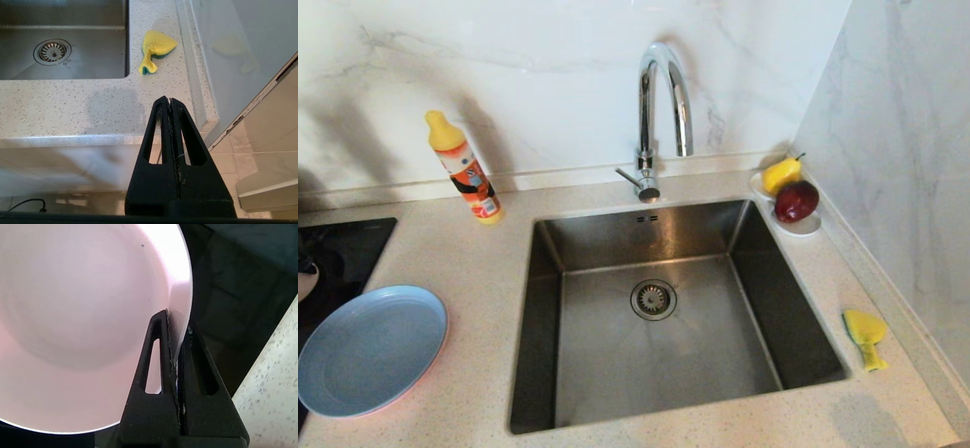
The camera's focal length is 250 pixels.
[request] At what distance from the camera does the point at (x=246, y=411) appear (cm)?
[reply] ~19.0 centimeters.
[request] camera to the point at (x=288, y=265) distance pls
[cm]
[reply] ~15.8 centimeters.
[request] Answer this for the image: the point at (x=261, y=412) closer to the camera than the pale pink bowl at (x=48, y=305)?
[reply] No.
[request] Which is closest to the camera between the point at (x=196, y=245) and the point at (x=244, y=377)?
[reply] The point at (x=196, y=245).
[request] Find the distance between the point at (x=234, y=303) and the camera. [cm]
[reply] ~16.4 centimeters.
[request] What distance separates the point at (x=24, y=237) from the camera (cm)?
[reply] ~15.0 centimeters.
